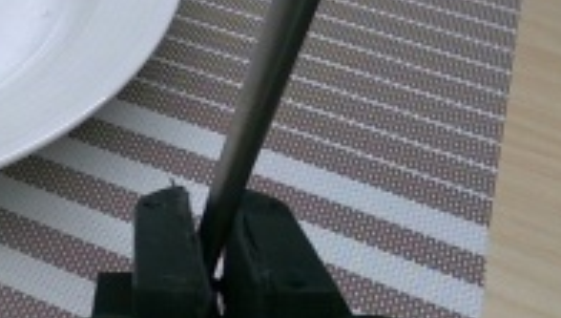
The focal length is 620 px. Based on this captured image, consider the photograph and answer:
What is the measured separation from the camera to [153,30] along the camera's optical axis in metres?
0.190

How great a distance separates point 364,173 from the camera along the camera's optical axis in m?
0.219

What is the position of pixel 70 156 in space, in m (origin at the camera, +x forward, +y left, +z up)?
(0.198, 0.070, 0.001)

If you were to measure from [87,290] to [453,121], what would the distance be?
5.69 inches

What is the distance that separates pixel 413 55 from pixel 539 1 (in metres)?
0.073

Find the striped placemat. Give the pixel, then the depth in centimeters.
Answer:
(405, 38), 26.5 centimeters

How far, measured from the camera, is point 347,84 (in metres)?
0.243

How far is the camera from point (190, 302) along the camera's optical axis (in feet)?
0.230

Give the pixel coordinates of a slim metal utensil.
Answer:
(276,38)

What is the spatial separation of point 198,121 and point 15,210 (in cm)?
7.0

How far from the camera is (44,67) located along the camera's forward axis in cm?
18.9

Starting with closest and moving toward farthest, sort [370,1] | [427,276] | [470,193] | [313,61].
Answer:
[427,276]
[470,193]
[313,61]
[370,1]

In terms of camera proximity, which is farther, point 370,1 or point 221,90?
point 370,1

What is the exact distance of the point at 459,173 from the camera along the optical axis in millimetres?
227

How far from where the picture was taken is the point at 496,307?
198mm

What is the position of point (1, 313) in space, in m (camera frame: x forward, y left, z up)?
(0.162, 0.078, -0.043)

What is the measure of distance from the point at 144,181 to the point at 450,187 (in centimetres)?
10.2

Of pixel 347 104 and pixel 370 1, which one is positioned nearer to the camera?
pixel 347 104

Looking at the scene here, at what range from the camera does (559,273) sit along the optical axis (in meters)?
0.211
